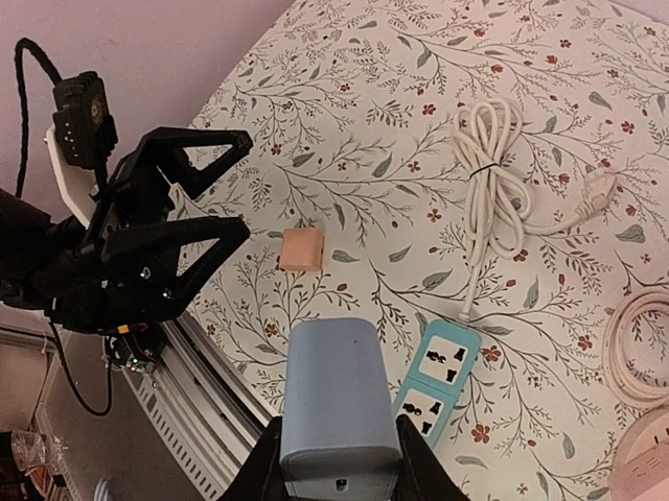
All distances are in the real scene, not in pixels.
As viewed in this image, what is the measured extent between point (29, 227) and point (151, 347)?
0.309 m

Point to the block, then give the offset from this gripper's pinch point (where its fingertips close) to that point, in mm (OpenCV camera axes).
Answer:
[302, 251], offset (-36, -50, 278)

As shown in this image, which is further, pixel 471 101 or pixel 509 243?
pixel 471 101

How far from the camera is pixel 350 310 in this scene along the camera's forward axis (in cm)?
35.8

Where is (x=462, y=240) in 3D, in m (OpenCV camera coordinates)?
(0.122, -0.007, 0.331)

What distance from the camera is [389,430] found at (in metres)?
0.069

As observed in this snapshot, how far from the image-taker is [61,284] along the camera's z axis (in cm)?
21.9

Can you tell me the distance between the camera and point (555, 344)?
267 millimetres

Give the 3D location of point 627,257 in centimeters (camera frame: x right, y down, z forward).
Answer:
(27.2, 0.8, 25.6)

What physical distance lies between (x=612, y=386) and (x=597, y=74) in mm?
344

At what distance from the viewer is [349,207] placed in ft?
1.295

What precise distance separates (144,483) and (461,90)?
694 mm

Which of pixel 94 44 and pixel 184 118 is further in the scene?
pixel 184 118

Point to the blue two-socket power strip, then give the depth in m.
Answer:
(439, 371), 0.277 m

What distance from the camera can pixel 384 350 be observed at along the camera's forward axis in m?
0.332

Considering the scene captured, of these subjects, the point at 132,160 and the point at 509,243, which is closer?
the point at 132,160

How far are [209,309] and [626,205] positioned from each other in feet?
1.616

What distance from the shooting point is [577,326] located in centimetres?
26.2

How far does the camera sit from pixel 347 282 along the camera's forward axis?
369mm
